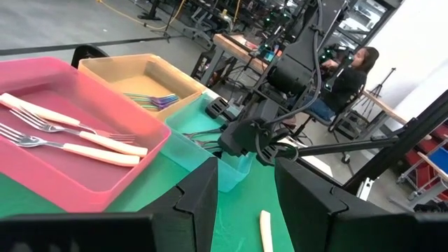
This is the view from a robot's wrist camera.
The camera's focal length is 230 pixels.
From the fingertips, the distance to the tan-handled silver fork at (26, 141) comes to 35.6 cm.
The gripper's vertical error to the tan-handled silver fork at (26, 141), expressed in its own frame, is 6.9 cm down.
